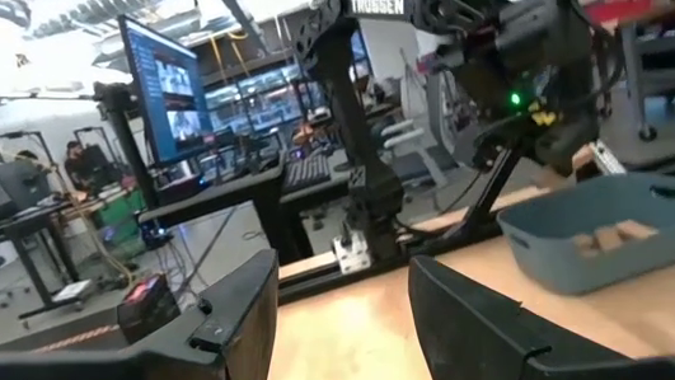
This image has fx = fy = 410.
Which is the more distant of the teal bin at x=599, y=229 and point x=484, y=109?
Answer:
The teal bin at x=599, y=229
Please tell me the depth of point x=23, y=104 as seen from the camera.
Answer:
About 172.9 inches
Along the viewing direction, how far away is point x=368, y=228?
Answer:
About 27.5 inches
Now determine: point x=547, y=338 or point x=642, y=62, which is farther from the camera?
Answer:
Point x=642, y=62
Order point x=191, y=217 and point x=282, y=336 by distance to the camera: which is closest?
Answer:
Point x=282, y=336
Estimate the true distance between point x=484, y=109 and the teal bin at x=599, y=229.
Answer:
About 11.1 inches
